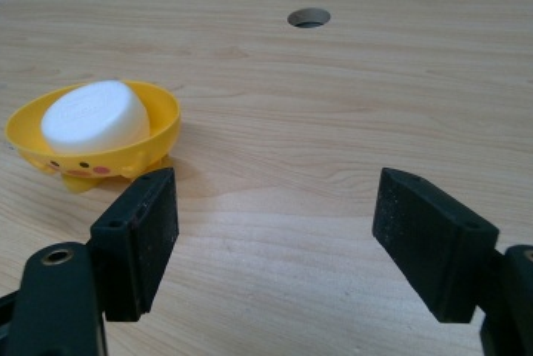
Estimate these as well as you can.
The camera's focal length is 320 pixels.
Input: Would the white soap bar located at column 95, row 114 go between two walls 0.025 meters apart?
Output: No.
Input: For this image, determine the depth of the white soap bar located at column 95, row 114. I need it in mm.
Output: Looks like 203 millimeters.
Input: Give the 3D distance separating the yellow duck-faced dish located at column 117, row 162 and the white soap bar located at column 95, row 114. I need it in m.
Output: About 0.04 meters.
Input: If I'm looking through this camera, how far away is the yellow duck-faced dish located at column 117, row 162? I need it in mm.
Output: Maybe 197 millimeters.
